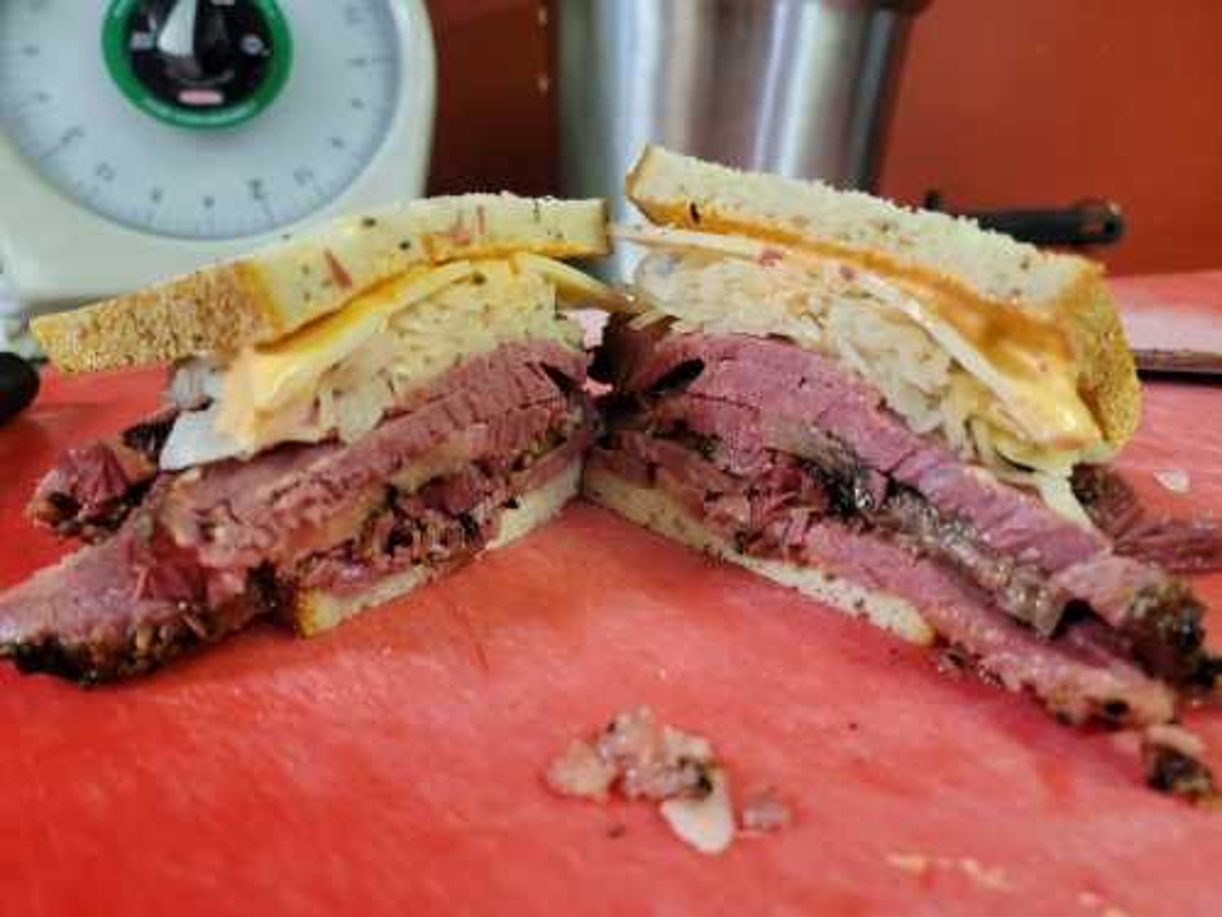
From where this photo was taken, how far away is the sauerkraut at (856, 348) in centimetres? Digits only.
30.1
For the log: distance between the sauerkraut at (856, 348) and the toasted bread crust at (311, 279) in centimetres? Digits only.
10.1
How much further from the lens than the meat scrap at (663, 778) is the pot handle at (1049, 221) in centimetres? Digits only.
20.4
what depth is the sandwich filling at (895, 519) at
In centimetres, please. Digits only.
30.0
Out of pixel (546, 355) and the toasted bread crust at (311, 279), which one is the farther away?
pixel (546, 355)
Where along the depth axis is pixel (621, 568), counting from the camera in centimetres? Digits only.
31.9
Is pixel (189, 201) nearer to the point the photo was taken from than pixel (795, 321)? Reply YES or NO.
NO
